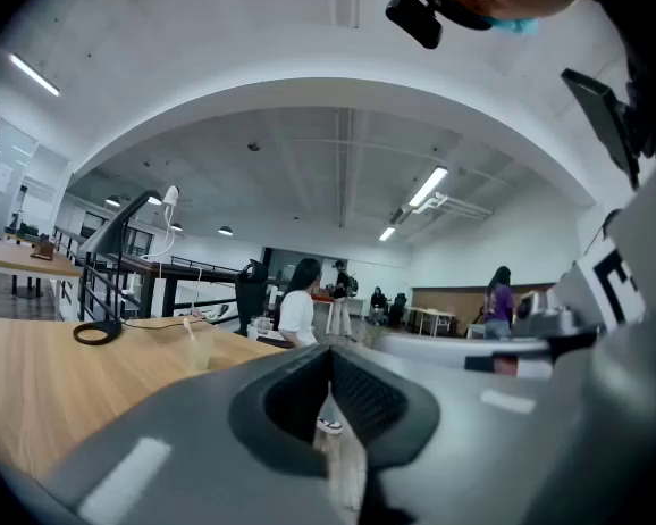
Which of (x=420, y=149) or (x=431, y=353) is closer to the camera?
(x=431, y=353)

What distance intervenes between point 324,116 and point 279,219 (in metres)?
4.07

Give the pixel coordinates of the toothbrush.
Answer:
(186,324)

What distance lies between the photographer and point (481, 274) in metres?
3.46

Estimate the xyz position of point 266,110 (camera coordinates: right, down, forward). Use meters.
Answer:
(-0.973, -2.428, 2.083)

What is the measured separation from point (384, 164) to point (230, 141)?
3.14 meters

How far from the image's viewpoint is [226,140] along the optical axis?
102.73 inches

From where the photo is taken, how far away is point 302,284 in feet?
4.33

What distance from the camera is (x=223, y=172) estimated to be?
3.54 m

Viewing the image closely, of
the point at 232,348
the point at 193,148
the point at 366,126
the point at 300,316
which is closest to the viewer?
the point at 232,348

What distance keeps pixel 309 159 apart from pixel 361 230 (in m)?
3.67

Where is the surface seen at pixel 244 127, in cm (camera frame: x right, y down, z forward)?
(-147.6, -241.1, 237.5)

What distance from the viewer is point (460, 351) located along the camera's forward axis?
67 millimetres

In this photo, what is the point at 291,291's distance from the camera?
51.38 inches

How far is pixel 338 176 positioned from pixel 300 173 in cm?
91.8

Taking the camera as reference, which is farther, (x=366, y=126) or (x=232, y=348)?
(x=366, y=126)

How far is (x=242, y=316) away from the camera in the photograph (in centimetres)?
110.5

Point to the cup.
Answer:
[200,351]

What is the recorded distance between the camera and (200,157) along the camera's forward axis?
2.95 m
